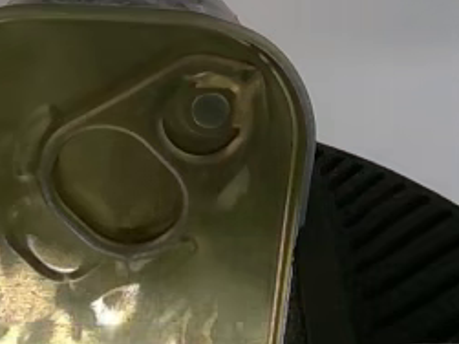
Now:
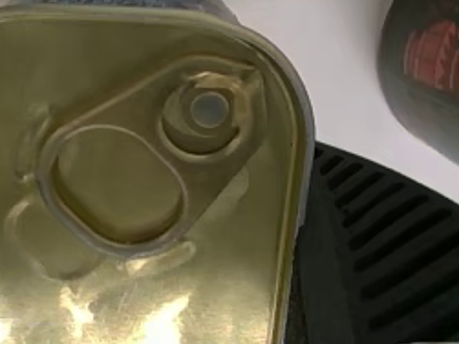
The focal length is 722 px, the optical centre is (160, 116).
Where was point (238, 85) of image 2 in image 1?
moved
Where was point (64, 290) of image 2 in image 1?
moved
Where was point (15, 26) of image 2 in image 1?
moved
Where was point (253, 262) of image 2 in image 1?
moved
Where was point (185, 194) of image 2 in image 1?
moved
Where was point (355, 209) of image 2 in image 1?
on the gripper
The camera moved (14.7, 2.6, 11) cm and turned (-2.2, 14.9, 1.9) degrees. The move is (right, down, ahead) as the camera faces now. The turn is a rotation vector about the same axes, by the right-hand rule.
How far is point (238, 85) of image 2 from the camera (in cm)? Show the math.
Match in image 1: it moved, so can't triangulate
Estimated depth ≈ 9.5 cm
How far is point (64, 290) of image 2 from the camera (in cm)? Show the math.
Match in image 1: it moved, so can't triangulate
Estimated depth ≈ 9.9 cm
